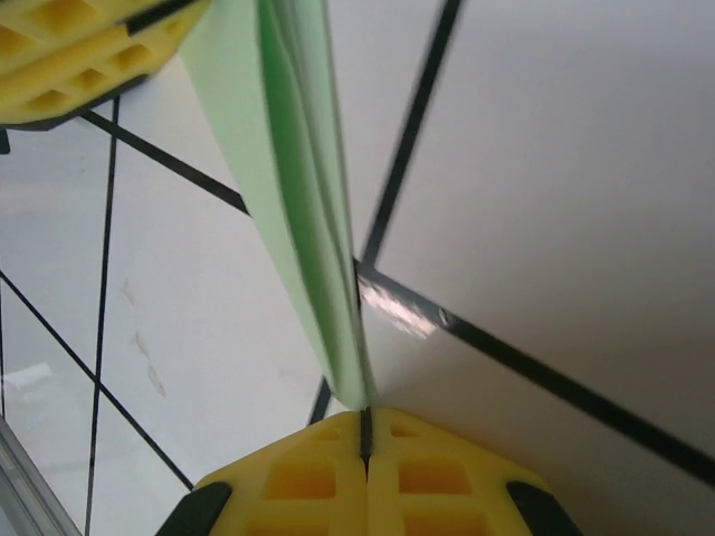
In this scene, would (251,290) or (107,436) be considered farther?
(107,436)

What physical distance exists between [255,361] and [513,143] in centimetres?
8.1

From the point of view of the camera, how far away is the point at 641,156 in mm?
60

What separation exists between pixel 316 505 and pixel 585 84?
0.228 ft

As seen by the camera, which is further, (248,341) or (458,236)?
(248,341)

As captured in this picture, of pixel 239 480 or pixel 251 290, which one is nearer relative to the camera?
pixel 239 480

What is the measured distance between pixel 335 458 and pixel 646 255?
5.6 cm

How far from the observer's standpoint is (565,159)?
0.07 metres

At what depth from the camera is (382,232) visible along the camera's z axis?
0.09 meters

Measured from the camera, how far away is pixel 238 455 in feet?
0.41

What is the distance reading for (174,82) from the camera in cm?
11.5

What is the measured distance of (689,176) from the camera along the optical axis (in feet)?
0.19

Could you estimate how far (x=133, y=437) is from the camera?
163 mm

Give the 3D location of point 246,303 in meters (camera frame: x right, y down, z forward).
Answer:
(-0.028, 0.008, 0.113)

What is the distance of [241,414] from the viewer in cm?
12.1

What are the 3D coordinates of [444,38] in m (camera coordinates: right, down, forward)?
(0.015, -0.039, 0.073)

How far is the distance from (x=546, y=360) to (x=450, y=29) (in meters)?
0.06

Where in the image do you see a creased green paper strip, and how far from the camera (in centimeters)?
(291,134), 9.4 centimeters
